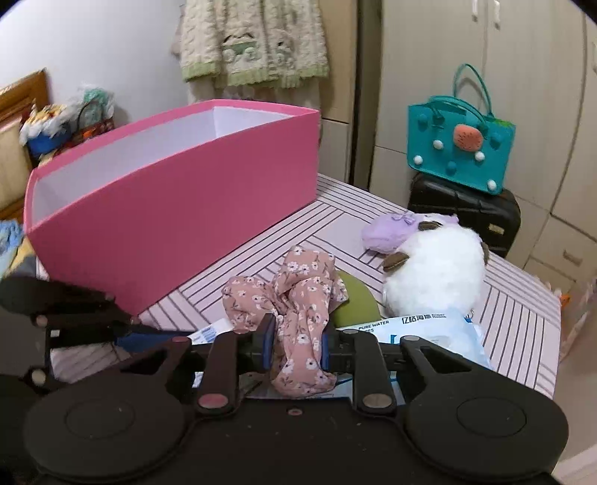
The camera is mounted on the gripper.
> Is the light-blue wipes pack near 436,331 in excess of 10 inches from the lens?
no
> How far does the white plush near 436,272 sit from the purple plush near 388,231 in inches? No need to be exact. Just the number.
3
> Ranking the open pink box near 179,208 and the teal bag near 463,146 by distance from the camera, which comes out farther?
teal bag
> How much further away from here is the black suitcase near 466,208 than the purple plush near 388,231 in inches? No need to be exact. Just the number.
16
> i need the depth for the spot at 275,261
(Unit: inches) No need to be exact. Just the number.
10
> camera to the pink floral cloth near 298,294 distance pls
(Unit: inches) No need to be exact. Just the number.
6
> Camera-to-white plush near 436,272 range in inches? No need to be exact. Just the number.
6
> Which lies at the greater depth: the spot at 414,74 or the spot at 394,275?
spot at 414,74
